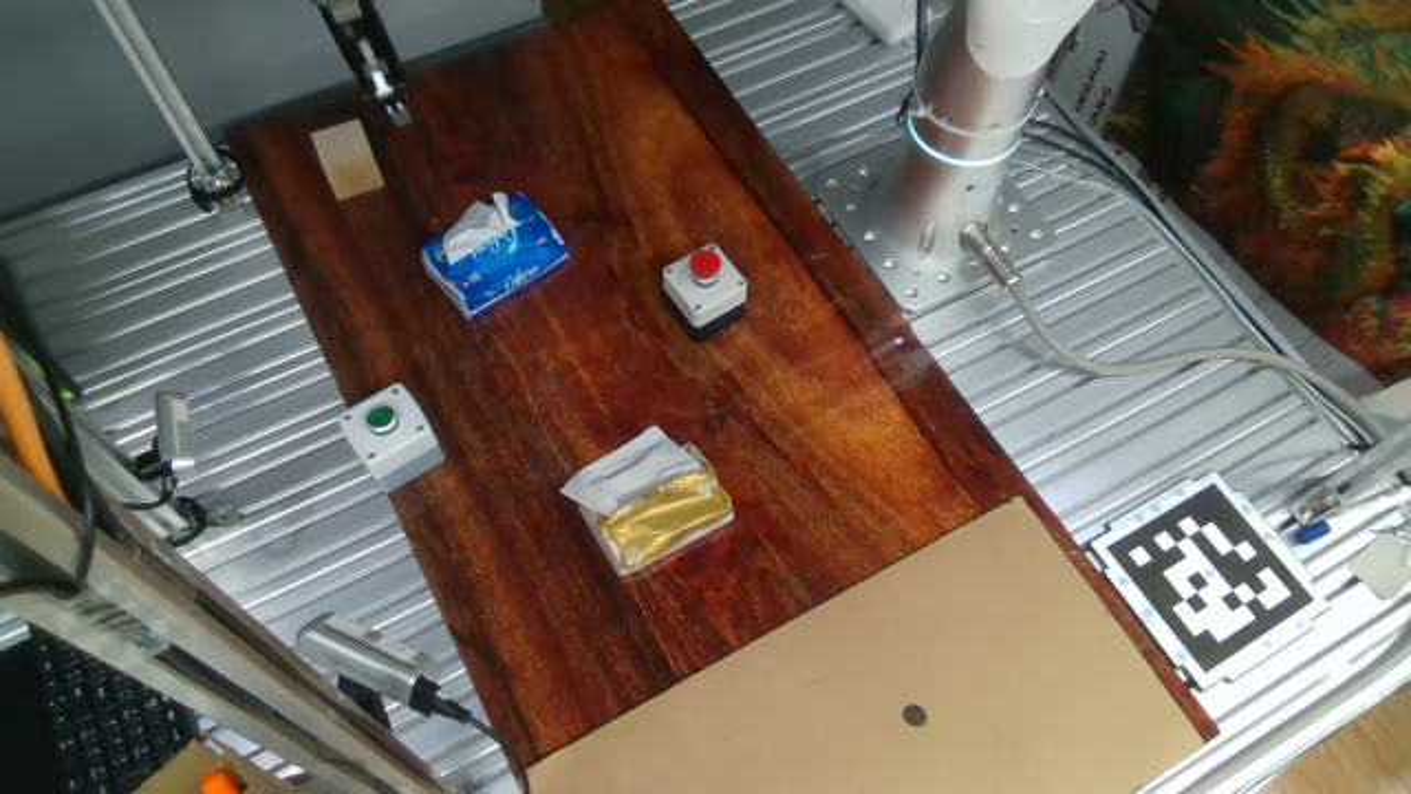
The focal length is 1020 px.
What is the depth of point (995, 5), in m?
0.89
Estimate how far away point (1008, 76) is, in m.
0.97
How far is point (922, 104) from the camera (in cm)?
105.6
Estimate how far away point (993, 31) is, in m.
0.92
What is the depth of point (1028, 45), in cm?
93.6
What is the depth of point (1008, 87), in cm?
98.6
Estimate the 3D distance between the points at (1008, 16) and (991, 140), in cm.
16.8
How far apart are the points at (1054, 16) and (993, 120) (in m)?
0.13
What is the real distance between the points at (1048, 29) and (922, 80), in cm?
15.0
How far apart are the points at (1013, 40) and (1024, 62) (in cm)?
3.7
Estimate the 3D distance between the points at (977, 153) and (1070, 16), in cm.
18.2
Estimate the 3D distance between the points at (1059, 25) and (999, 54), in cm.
5.6
